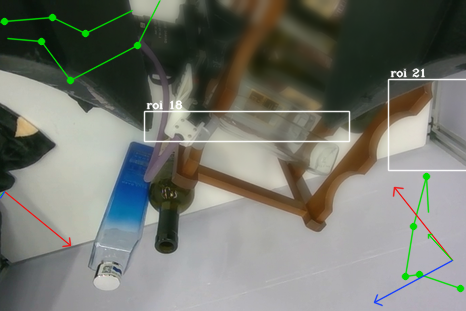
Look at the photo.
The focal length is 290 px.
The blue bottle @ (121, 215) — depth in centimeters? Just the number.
44.2
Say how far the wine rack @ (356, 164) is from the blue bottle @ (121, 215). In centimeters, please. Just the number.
34.6
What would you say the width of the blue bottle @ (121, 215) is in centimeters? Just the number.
6.1
